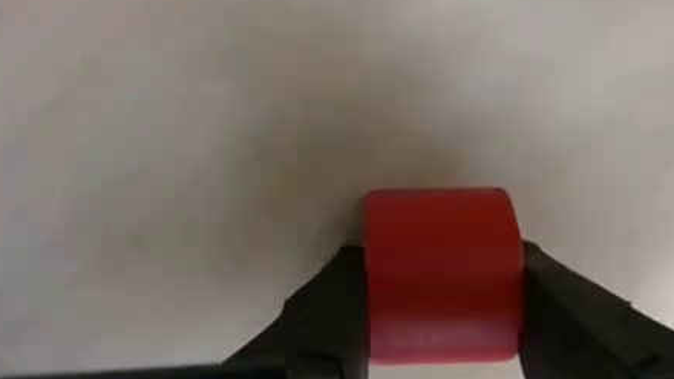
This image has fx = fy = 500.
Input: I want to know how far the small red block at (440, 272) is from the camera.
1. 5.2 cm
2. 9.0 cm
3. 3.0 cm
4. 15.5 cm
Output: 2.
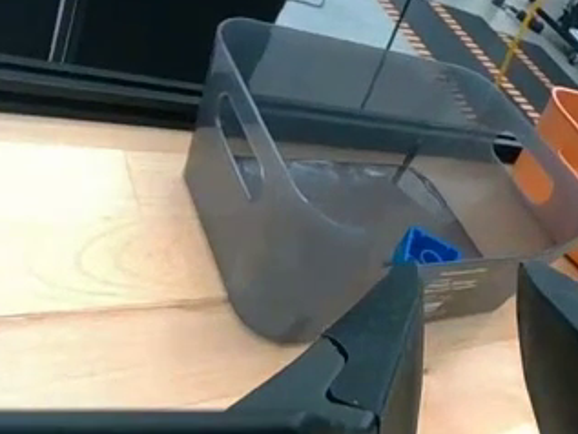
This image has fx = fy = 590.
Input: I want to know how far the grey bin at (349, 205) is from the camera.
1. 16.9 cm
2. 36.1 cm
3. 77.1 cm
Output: 2.
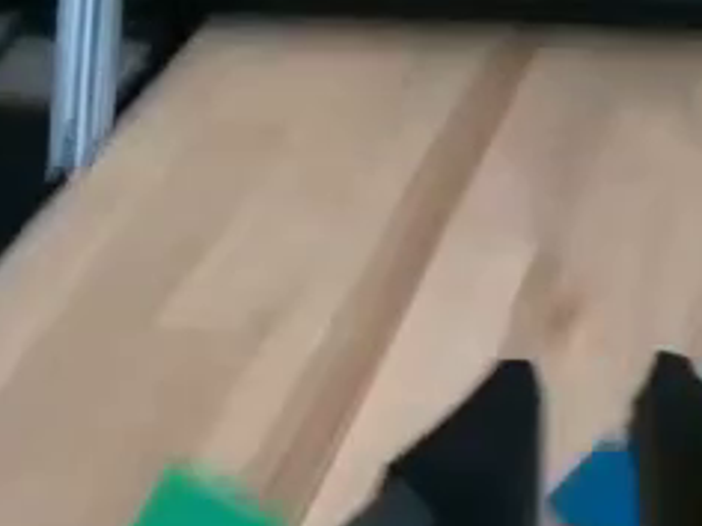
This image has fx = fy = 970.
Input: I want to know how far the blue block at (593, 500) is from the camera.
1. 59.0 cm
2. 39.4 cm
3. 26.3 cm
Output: 3.
